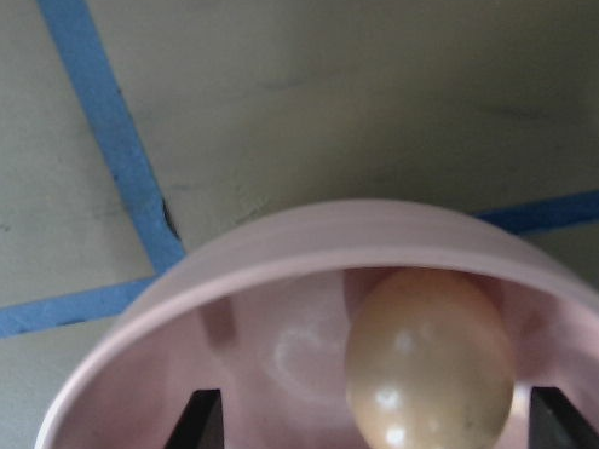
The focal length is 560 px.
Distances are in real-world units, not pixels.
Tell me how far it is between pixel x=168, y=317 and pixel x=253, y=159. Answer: approximately 5.6 cm
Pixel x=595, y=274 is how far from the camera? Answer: approximately 15.7 cm
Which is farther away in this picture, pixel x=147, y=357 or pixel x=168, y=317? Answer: pixel x=147, y=357
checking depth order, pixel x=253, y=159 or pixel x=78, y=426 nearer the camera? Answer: pixel x=78, y=426
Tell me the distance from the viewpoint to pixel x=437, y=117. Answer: approximately 13.2 cm
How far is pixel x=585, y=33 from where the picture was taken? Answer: approximately 12.2 cm
